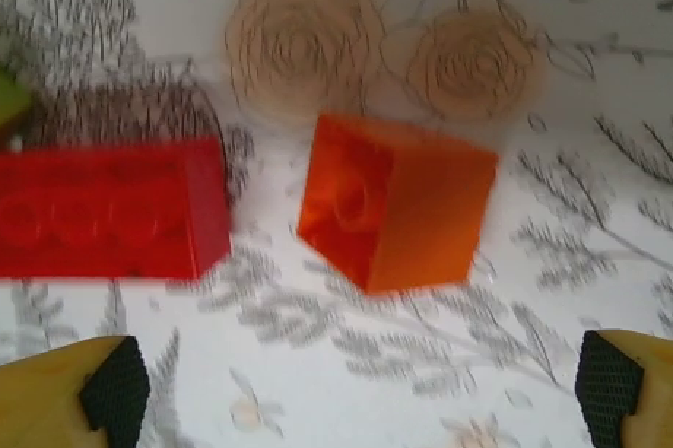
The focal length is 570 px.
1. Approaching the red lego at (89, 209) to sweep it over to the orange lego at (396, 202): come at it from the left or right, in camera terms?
Left.
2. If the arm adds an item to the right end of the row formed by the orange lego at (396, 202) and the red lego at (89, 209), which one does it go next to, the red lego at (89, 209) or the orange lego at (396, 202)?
The orange lego.
